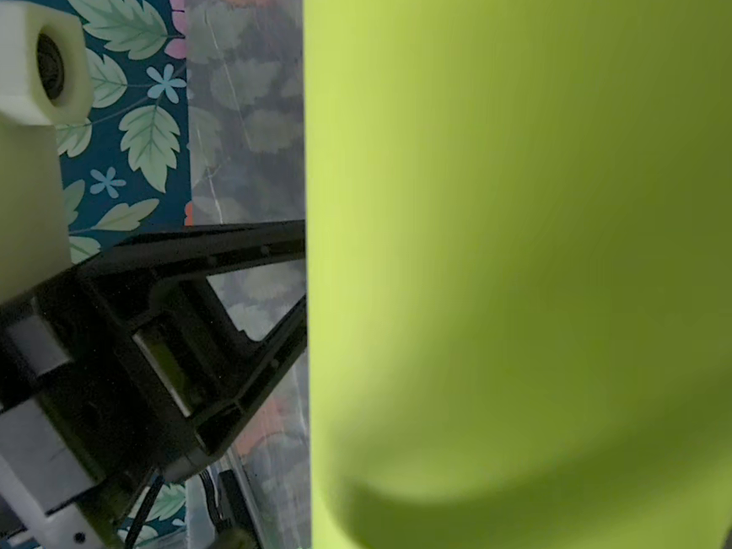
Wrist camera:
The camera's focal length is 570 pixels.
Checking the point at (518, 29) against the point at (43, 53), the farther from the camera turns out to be the point at (43, 53).
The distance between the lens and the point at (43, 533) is 15 centimetres.
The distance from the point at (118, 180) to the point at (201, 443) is 49 centimetres.
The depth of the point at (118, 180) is 60 centimetres.
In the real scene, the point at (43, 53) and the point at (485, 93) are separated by 14 centimetres, point to point.
